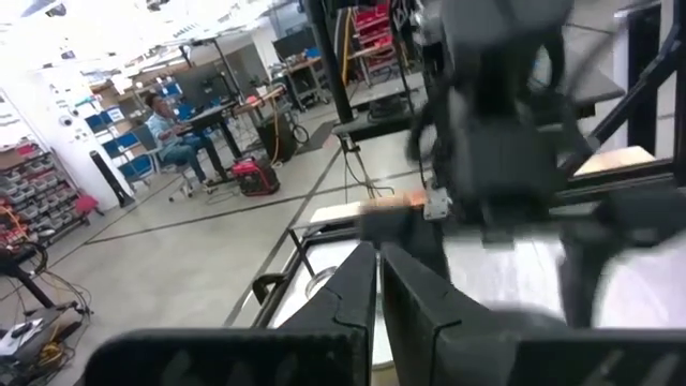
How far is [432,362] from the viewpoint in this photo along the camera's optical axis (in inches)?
2.37

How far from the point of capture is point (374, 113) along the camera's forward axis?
1.11m

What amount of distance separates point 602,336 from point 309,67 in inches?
230.83

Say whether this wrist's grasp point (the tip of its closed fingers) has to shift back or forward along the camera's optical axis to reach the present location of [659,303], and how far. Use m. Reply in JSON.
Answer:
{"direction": "forward", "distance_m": 0.305}

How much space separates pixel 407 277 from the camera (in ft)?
0.26

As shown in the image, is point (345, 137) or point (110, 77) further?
point (110, 77)

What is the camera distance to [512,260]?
0.56 m

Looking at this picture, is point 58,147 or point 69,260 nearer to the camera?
point 69,260

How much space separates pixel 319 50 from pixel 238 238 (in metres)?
2.44

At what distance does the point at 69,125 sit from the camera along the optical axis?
5.01 m

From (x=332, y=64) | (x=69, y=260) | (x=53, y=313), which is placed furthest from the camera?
(x=69, y=260)

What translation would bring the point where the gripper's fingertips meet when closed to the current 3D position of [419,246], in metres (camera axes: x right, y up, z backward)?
(0.037, -0.013, -0.112)

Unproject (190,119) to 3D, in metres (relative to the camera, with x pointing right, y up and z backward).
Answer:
(-1.845, 0.907, -4.092)

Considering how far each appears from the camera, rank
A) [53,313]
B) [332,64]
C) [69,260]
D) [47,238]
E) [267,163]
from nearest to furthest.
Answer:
[332,64], [53,313], [267,163], [69,260], [47,238]

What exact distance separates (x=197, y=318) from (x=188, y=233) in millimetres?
1640

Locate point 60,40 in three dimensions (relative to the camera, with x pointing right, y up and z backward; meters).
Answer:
(-4.023, 2.197, -4.841)

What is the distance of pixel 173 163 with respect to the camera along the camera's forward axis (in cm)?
460.5

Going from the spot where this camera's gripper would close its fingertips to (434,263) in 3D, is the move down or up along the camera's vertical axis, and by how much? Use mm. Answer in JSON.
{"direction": "down", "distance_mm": 23}

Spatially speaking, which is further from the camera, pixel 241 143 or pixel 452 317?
pixel 241 143

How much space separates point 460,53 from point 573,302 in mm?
160

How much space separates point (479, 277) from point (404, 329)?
1.726 ft

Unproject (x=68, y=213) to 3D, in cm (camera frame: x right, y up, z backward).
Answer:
(-403.1, -25.6, -497.9)

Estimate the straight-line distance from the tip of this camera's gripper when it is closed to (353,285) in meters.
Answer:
0.04

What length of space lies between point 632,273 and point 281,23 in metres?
5.63

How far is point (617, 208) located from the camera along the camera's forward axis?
0.629 ft

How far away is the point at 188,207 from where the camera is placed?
4425 millimetres

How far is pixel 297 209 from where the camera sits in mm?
3249
